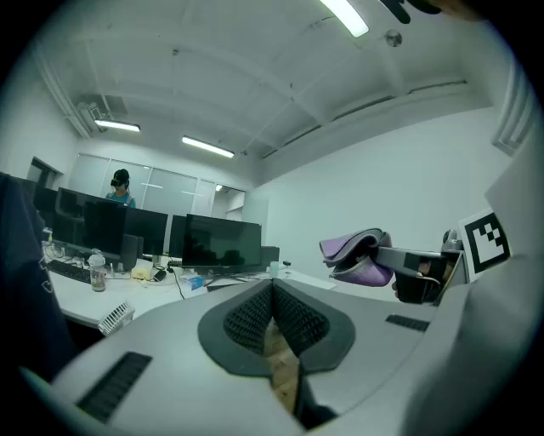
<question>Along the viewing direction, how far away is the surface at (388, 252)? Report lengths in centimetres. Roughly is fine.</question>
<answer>14 centimetres</answer>
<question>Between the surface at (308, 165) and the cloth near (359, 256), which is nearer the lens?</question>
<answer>the cloth near (359, 256)</answer>
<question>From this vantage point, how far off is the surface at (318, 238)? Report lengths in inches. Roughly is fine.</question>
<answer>80 inches</answer>
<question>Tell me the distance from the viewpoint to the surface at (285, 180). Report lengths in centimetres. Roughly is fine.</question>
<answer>299 centimetres</answer>
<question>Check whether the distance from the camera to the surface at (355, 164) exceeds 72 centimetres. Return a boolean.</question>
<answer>true</answer>
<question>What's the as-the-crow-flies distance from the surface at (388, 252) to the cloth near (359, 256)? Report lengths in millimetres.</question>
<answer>46 millimetres</answer>
